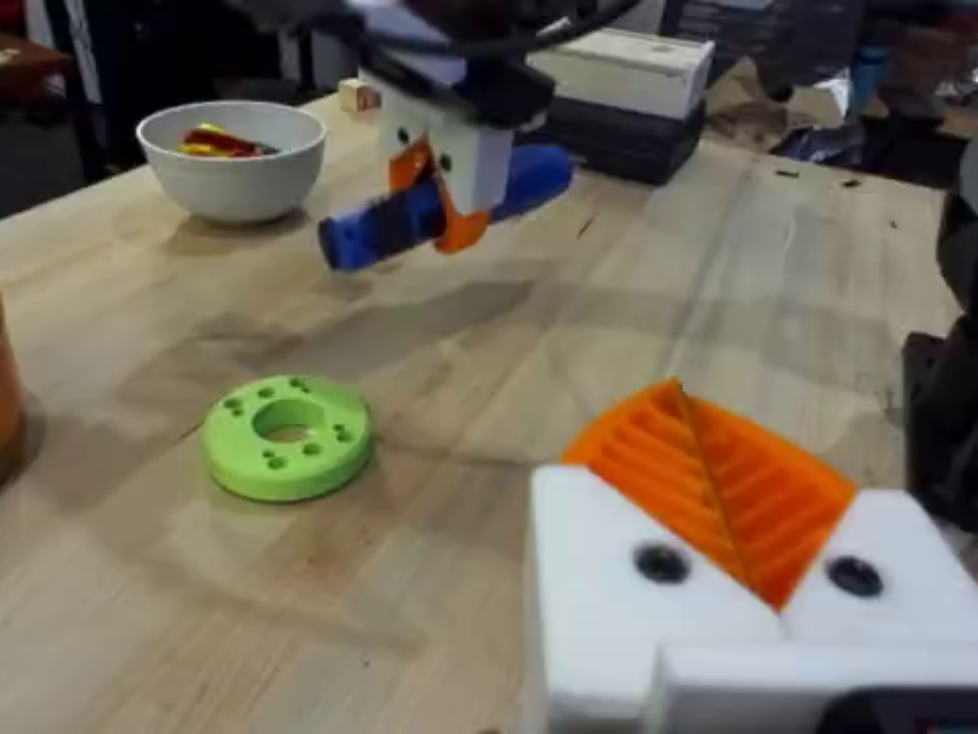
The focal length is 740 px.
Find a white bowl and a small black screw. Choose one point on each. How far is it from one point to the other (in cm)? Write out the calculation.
White bowl: pixel (233, 190), depth ≈ 58.4 cm
Small black screw: pixel (659, 561), depth ≈ 11.7 cm
Offset across the image ≈ 29.1 cm
Depth offset = 58.4 - 11.7 = 46.7 cm
Total distance = √(offset across the image² + depth offset²) = √(29.1² + 46.7²) = 55.0 cm
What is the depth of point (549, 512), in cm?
12.5
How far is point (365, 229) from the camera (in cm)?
44.0
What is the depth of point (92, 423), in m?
0.420
